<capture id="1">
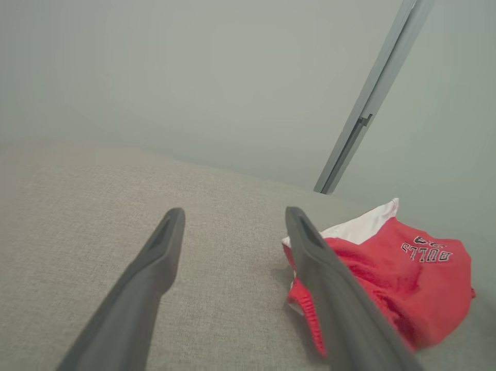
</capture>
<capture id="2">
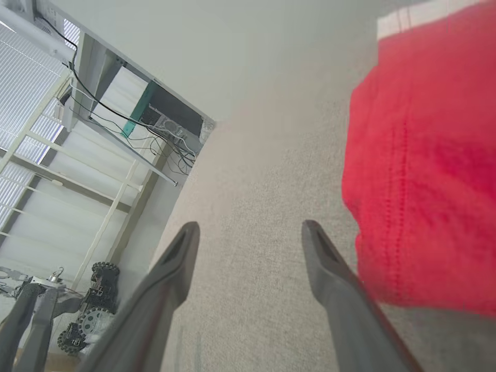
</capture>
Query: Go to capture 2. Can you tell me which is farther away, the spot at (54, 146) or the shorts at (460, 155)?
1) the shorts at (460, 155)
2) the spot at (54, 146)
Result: 2)
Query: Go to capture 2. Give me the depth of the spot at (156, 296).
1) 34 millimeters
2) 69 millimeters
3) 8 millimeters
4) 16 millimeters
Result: 2)
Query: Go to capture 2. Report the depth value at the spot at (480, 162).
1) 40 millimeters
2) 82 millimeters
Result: 2)
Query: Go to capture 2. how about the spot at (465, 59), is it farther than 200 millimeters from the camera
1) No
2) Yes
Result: 1)
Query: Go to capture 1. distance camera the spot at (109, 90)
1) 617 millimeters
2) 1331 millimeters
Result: 1)
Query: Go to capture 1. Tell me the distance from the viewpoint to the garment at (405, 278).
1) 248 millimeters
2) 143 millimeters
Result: 1)
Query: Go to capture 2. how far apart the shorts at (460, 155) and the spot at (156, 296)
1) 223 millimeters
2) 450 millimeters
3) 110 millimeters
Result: 3)
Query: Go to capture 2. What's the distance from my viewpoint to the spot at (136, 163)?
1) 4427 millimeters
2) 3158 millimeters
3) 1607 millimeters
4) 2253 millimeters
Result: 4)
